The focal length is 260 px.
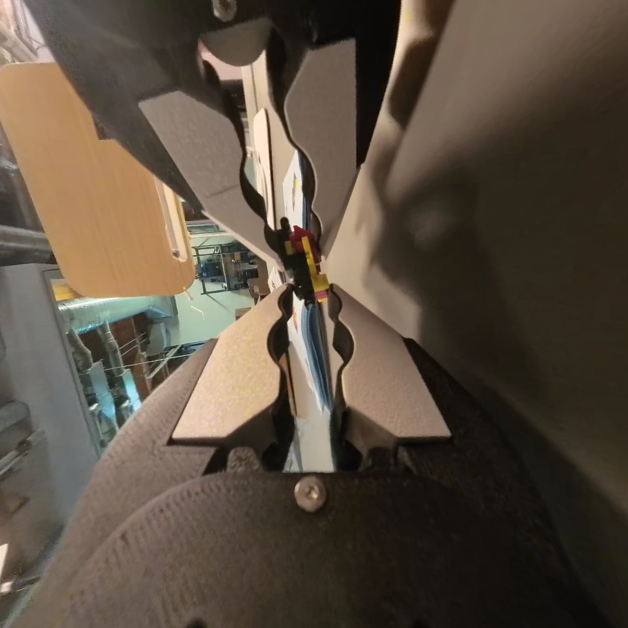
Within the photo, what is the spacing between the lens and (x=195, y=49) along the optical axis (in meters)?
0.074

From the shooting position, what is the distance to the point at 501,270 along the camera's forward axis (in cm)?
7.7

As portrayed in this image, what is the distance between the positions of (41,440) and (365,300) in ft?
11.710

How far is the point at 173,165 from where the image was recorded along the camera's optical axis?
0.095 metres

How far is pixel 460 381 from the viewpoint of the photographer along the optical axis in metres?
0.098

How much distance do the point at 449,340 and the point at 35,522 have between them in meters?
4.134

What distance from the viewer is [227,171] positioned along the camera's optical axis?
10.1cm

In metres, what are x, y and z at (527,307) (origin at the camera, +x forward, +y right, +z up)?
(0.071, 0.057, 0.002)

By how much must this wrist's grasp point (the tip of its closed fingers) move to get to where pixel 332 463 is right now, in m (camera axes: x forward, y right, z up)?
(0.150, 0.021, -0.187)

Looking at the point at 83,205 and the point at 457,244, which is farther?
the point at 83,205

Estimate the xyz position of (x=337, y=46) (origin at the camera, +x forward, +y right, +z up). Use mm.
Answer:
(79, 7, 80)

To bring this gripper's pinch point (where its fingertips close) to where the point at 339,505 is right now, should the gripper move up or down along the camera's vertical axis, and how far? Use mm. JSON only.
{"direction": "down", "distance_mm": 50}

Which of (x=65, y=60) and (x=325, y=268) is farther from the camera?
(x=325, y=268)

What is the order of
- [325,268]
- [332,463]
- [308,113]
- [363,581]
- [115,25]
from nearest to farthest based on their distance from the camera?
[363,581], [115,25], [308,113], [325,268], [332,463]

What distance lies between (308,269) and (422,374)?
81 millimetres

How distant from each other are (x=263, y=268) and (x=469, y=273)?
2.937 metres

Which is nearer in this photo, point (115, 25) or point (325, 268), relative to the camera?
point (115, 25)

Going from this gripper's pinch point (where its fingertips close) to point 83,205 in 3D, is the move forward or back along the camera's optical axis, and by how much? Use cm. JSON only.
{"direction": "forward", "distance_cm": 28.0}

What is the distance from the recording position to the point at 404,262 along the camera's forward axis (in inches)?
4.72

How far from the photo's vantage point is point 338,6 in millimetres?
72

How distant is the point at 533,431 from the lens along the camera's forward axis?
0.075 m

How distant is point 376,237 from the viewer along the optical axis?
14.0 cm

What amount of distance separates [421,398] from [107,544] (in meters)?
0.073

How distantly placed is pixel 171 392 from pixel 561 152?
0.372 ft

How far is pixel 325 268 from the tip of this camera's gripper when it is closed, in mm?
78

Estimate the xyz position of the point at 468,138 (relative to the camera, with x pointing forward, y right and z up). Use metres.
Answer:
(0.080, 0.047, 0.053)

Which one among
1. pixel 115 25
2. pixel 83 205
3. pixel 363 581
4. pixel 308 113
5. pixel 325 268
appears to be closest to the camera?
pixel 363 581
